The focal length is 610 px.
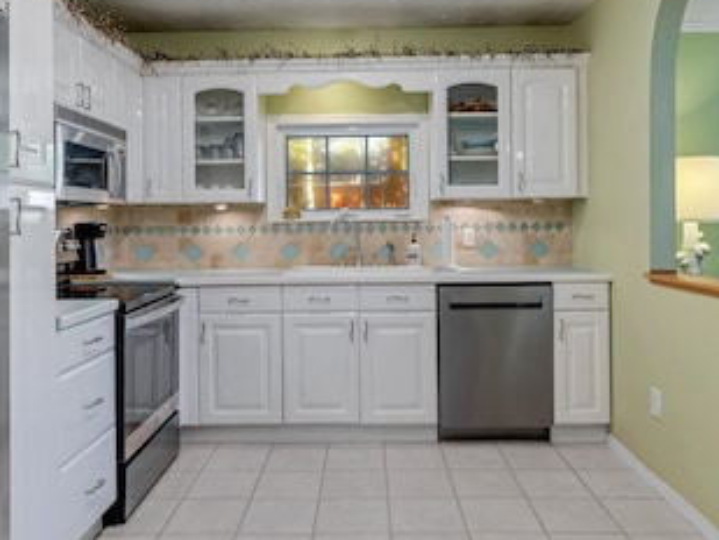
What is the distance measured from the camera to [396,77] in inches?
143

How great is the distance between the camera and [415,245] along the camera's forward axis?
391 centimetres

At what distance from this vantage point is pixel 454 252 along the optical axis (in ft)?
13.1

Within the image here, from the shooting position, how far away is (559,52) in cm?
355

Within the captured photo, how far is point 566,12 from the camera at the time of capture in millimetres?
3570

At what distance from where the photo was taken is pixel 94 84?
2.88 meters

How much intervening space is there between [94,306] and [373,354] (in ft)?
5.27

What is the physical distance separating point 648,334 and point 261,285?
1962 millimetres

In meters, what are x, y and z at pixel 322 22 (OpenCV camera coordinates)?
(-0.23, -1.54, 3.66)

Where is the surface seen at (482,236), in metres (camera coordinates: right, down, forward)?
(0.79, -0.24, 3.96)

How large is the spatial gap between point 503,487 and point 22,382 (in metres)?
2.07

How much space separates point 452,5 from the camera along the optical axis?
3.42m

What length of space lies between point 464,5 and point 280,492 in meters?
2.76

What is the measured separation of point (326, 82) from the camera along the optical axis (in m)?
3.62

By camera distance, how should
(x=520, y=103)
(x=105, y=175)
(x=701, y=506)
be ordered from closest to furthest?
(x=701, y=506), (x=105, y=175), (x=520, y=103)

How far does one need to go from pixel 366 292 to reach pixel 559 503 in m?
1.38

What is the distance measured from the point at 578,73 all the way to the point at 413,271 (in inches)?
60.1

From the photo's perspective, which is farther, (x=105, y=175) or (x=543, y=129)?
(x=543, y=129)

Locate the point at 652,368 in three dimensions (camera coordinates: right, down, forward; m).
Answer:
(1.35, 0.44, 2.91)

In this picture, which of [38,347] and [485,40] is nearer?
[38,347]

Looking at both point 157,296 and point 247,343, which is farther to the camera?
point 247,343

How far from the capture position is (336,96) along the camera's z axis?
392cm

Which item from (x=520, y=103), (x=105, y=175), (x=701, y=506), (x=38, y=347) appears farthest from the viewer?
(x=520, y=103)
